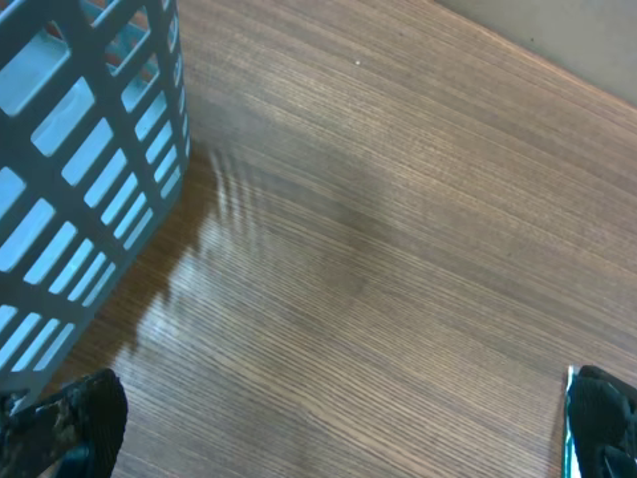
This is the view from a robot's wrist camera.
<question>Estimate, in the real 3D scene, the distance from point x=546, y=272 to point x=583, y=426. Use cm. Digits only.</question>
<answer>27.0</answer>
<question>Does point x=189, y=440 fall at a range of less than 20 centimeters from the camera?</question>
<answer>No</answer>
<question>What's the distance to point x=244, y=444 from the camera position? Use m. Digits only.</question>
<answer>0.267</answer>
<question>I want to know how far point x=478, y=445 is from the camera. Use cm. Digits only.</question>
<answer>27.6</answer>
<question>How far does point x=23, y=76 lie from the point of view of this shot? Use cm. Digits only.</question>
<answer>33.3</answer>
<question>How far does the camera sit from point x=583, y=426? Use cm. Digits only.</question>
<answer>8.2</answer>
